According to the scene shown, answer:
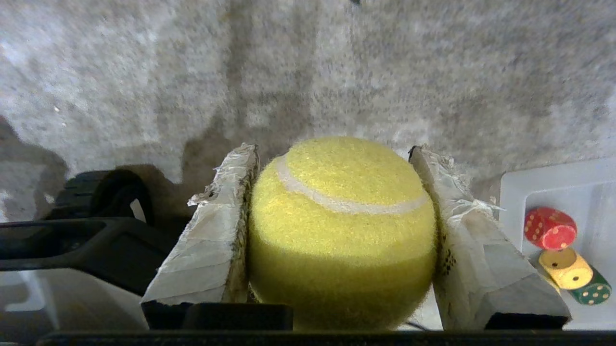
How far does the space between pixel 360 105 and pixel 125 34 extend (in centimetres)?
33.2

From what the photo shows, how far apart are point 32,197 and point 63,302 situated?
38.1 cm

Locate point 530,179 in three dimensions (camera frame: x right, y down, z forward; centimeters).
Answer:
(33.6, 0.6, 46.2)

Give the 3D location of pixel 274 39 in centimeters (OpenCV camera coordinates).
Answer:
(-4.4, -17.9, 40.5)

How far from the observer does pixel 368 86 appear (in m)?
0.422

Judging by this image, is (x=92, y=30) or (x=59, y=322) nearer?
(x=59, y=322)

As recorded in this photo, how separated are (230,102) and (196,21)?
111mm

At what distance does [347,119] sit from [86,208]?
36.0 cm

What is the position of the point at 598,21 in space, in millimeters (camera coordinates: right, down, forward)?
(356, -188, 374)

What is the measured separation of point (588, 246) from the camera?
19.81 inches

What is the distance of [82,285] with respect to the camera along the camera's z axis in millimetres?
264

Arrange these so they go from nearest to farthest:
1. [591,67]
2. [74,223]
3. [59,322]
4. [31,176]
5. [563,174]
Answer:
1. [59,322]
2. [74,223]
3. [591,67]
4. [563,174]
5. [31,176]

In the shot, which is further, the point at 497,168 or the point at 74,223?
the point at 497,168

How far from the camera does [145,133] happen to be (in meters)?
0.473

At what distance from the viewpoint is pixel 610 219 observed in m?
0.474

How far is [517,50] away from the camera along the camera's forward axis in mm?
392

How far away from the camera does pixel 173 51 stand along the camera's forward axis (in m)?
0.420

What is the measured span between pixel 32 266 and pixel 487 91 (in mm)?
536

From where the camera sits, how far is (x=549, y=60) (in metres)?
0.394

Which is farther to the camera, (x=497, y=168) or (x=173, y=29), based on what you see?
(x=497, y=168)

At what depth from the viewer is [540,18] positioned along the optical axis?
0.375 m

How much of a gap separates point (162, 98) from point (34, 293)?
11.08 inches

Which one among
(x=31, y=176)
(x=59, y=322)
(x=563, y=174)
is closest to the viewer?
(x=59, y=322)
